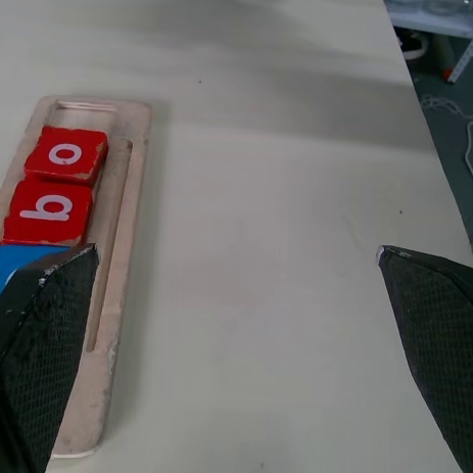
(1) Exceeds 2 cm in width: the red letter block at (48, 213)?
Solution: yes
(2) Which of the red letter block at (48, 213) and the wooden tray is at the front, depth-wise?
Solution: the red letter block
